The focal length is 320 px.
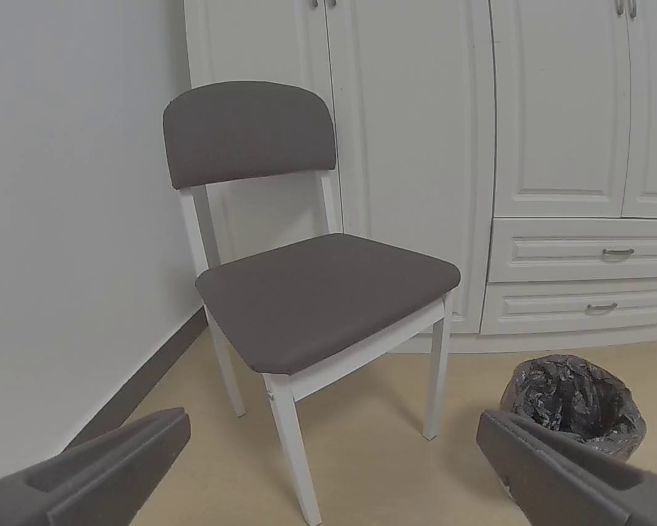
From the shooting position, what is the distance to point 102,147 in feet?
2.404

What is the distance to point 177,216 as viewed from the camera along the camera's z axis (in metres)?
1.078

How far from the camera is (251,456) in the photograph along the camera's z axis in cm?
67.6

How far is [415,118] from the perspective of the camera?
72.2 cm

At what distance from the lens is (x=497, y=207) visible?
0.764 metres

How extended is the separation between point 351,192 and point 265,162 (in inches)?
10.21

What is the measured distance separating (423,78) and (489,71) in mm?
164

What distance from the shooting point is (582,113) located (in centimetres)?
62.6

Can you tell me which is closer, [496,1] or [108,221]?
[496,1]

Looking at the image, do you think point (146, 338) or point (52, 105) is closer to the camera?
point (52, 105)

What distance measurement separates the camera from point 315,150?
71.9cm

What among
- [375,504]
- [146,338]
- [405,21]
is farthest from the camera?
[146,338]

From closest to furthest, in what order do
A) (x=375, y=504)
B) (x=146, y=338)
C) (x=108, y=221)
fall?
1. (x=375, y=504)
2. (x=108, y=221)
3. (x=146, y=338)

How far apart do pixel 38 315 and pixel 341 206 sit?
78.3cm

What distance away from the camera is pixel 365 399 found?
0.826m

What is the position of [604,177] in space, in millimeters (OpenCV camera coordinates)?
(735, -224, 669)

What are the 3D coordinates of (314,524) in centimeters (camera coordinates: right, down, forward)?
(-2.8, 49.6, 50.4)

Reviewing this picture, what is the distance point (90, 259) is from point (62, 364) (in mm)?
273

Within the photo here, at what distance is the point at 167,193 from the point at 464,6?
1048mm

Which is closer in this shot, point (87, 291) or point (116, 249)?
point (87, 291)

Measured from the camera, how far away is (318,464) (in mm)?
650

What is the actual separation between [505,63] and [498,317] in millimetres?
693

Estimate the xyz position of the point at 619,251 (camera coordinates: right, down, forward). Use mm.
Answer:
(823, -28, 709)
